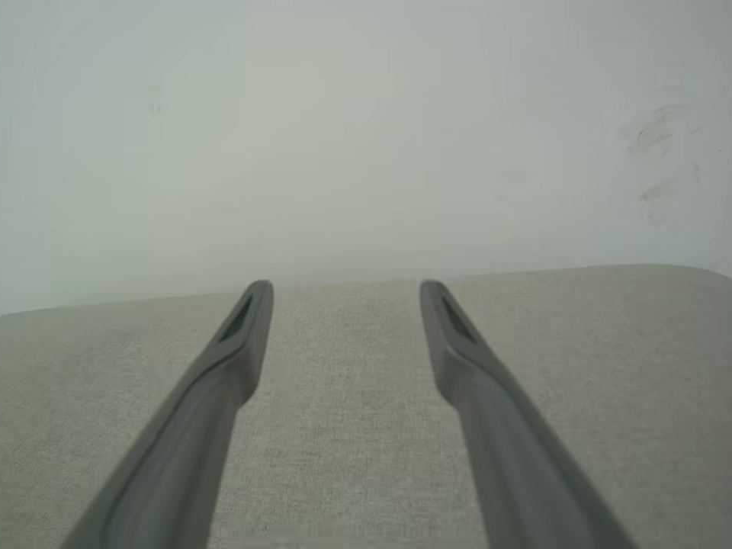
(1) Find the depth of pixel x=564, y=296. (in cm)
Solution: About 39.3 cm
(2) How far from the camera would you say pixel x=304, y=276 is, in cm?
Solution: About 68.2 cm
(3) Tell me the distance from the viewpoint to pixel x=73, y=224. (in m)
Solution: About 0.681 m
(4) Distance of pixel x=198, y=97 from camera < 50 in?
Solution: Yes
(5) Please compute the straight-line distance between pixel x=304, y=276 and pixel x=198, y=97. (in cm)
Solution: About 33.8 cm
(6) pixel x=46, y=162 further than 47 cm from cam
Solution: Yes
